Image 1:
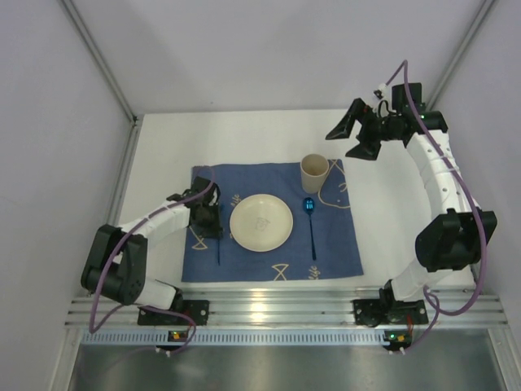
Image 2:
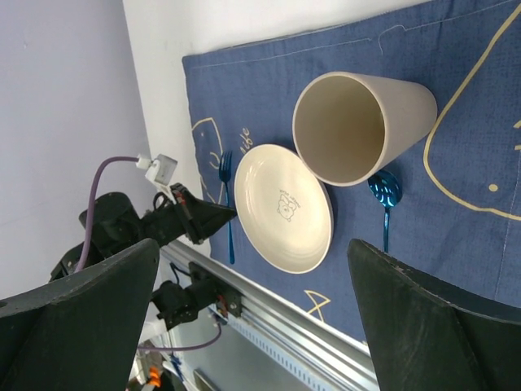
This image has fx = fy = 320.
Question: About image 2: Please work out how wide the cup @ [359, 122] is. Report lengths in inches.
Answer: 4.2 in

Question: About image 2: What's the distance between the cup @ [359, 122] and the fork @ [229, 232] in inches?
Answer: 14.6 in

